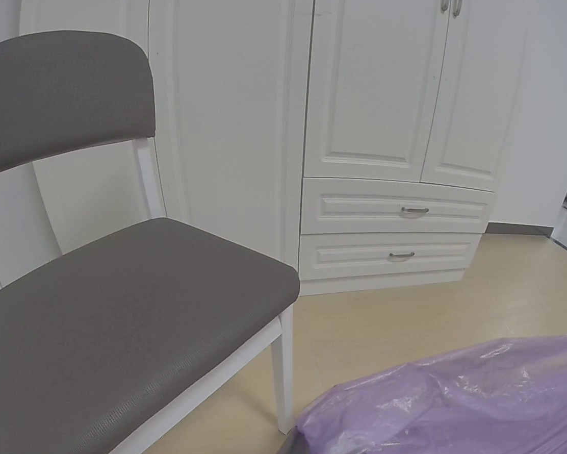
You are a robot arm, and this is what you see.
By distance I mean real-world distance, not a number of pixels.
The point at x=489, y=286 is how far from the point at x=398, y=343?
Straight line: 69.3cm.
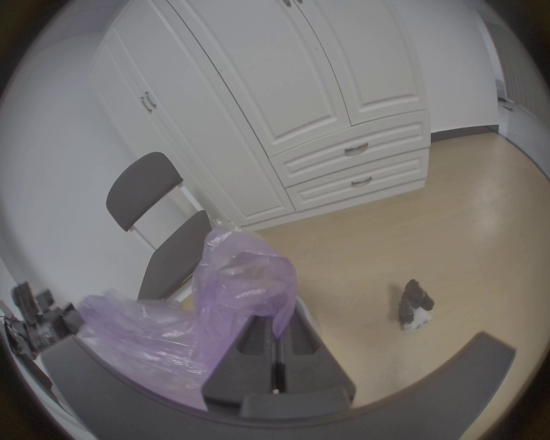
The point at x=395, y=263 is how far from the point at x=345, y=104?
Straight line: 66.8cm.
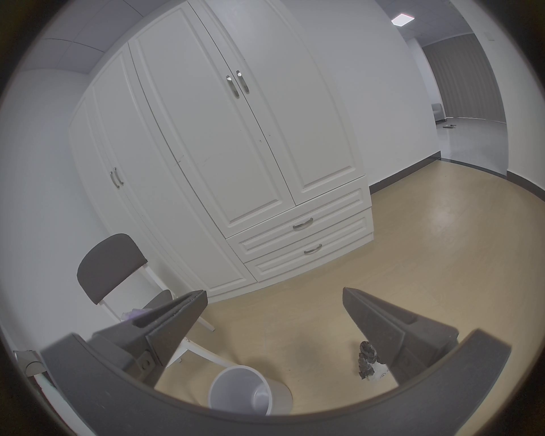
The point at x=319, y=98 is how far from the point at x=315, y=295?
Straight line: 95.5cm.
